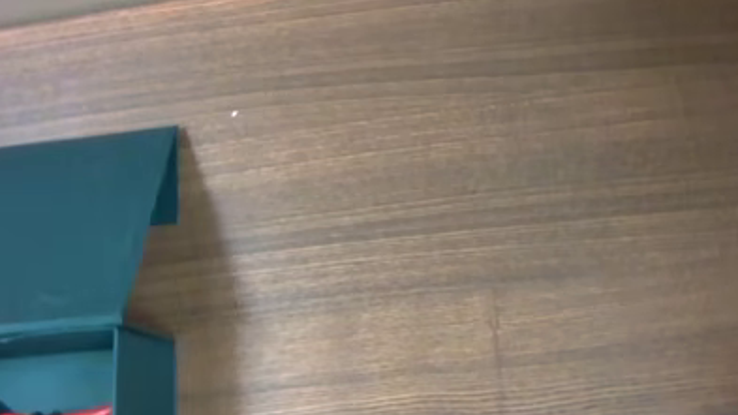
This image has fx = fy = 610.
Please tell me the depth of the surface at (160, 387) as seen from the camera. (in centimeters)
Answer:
40.7 cm.
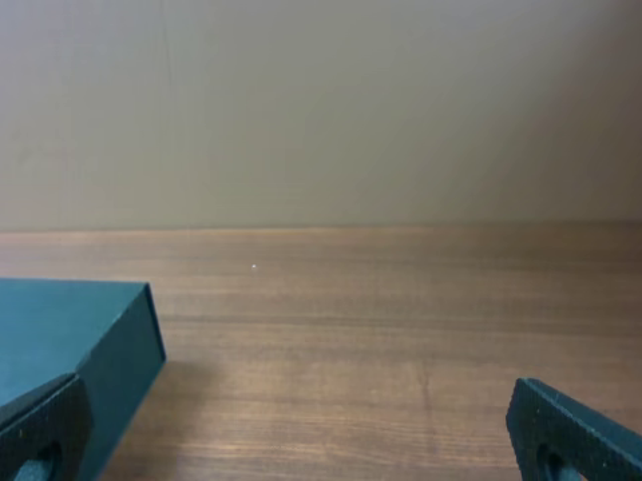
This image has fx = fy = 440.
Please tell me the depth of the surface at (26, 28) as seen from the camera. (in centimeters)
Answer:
53.0 cm.
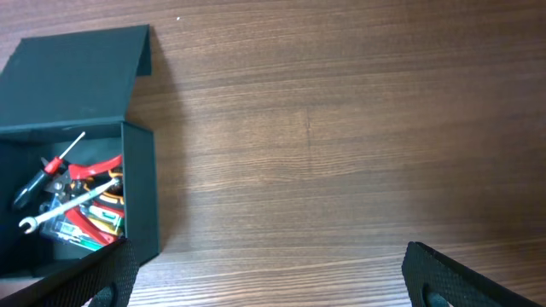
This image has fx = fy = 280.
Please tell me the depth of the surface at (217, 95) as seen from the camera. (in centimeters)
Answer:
41.1 cm.
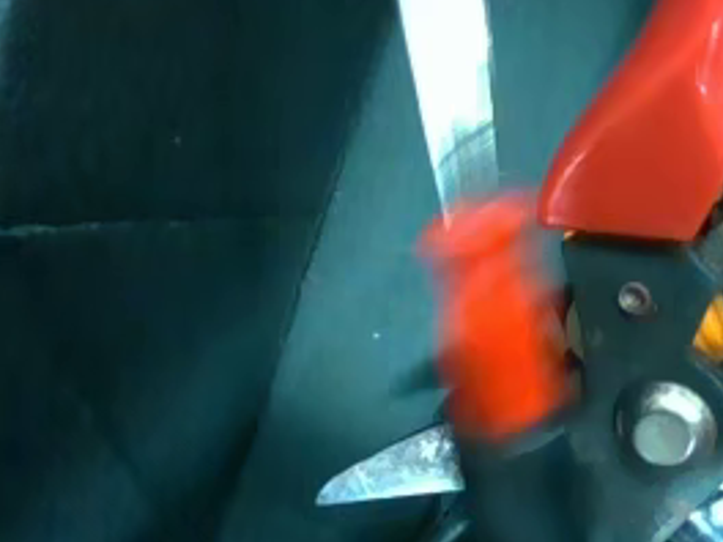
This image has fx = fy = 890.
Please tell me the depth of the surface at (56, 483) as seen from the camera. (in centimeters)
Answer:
13.1 cm.
